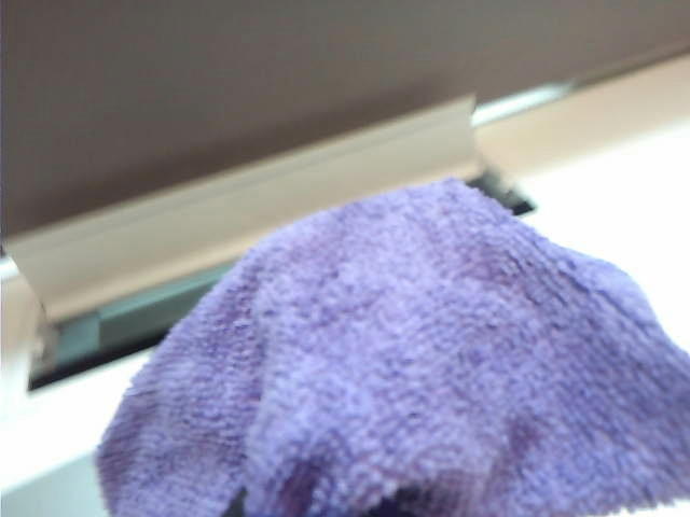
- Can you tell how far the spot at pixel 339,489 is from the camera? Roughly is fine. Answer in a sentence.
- The spot at pixel 339,489 appears at a camera distance of 8 cm.
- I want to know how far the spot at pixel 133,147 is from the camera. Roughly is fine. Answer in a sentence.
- The z-distance from the camera to the spot at pixel 133,147 is 37 cm.
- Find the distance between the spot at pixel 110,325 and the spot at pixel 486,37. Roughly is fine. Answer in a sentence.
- The 3D distance between the spot at pixel 110,325 and the spot at pixel 486,37 comes to 38 cm.
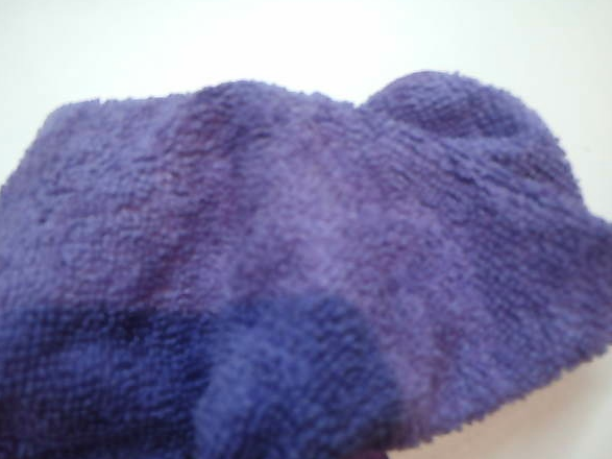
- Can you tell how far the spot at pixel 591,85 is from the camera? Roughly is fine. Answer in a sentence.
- The spot at pixel 591,85 appears at a camera distance of 15 cm.
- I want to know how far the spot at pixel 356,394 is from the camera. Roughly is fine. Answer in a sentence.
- The z-distance from the camera to the spot at pixel 356,394 is 8 cm.
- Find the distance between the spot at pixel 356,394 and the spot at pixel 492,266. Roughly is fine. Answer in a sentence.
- The 3D distance between the spot at pixel 356,394 and the spot at pixel 492,266 comes to 4 cm.
